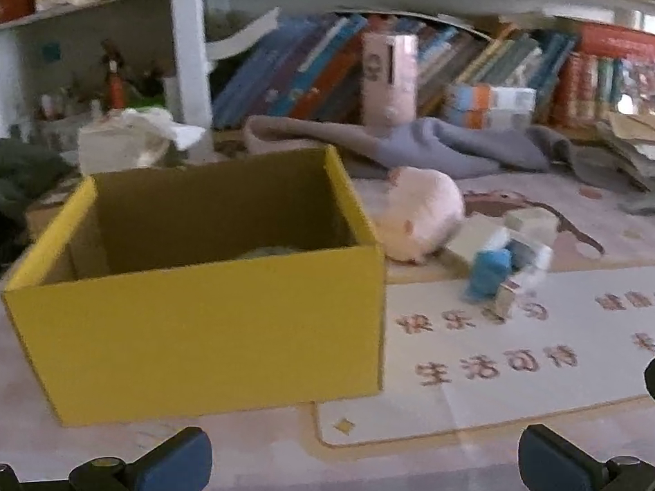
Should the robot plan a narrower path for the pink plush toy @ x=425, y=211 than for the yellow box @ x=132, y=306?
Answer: yes
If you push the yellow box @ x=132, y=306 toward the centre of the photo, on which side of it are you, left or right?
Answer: left
